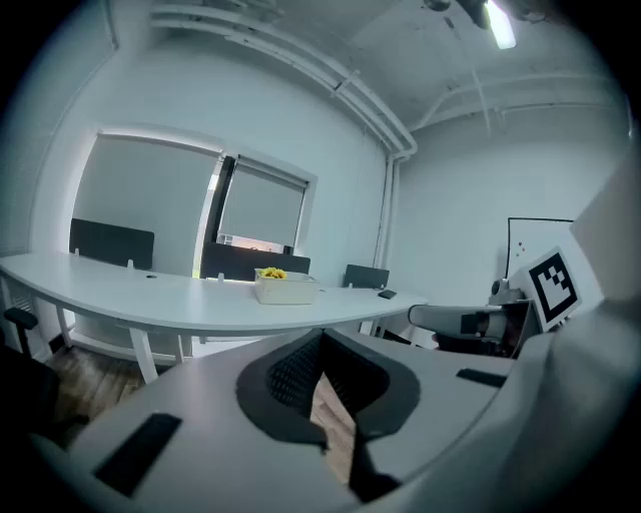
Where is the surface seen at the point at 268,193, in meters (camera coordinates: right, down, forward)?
(-0.454, -0.563, 1.270)

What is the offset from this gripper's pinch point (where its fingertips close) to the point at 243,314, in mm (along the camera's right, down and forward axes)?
(-324, 190, 464)

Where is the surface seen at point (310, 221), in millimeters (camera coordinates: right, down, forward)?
(-75, -306, 1322)

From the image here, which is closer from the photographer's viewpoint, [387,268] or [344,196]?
[344,196]

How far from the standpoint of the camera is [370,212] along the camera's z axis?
1792mm

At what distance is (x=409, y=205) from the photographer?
1.876 m

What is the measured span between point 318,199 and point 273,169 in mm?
499

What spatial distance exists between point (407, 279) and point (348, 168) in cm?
153.8

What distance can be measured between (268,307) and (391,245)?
1.799 meters

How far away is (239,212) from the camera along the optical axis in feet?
3.796

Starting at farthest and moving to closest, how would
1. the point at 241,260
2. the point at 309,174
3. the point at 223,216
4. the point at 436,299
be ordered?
1. the point at 436,299
2. the point at 309,174
3. the point at 223,216
4. the point at 241,260

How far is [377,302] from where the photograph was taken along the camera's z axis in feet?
3.872

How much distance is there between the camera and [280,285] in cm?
74.7

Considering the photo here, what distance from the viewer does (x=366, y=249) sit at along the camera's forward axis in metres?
1.819

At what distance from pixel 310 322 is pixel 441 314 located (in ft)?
1.972

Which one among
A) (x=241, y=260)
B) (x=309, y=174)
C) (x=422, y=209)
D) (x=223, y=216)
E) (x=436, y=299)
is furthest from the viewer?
(x=422, y=209)

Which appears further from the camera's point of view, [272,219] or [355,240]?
[355,240]

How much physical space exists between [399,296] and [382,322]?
0.748 meters

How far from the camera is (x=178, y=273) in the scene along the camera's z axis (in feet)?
2.907

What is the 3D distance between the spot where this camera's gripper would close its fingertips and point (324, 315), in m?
0.685

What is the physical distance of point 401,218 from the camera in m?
1.957

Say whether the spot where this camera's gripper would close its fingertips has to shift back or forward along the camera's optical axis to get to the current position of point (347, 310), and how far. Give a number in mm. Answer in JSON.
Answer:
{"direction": "forward", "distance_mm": 769}

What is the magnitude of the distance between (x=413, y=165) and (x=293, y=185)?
181.4 centimetres

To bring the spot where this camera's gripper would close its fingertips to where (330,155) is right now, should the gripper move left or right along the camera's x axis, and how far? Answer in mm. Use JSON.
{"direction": "right", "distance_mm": 99}

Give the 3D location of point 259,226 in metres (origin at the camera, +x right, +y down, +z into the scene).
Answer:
(-0.523, -0.258, 1.268)

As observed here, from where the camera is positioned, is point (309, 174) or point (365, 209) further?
point (365, 209)

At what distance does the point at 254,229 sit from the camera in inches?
49.04
